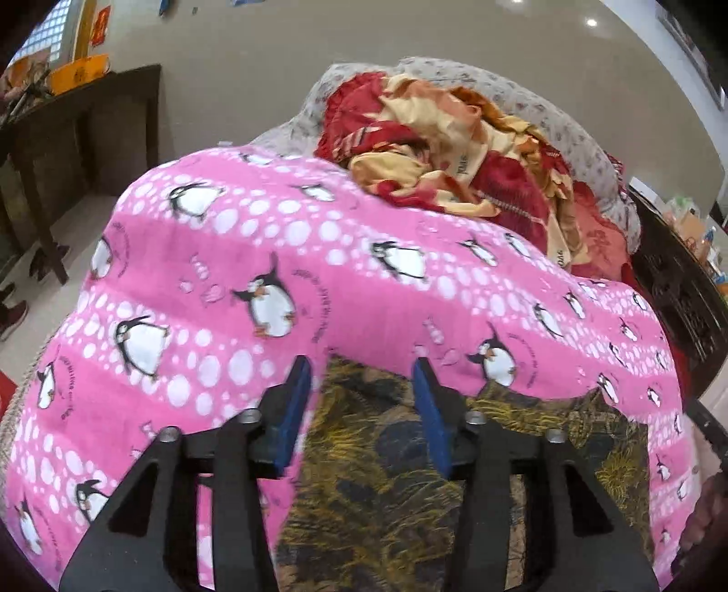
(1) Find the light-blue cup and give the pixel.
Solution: I can't see the light-blue cup here.
(2) Find a pink penguin-print blanket and give the pixel.
Solution: column 273, row 255
(3) Find the dark brown-and-yellow patterned garment and give the pixel.
Solution: column 387, row 478
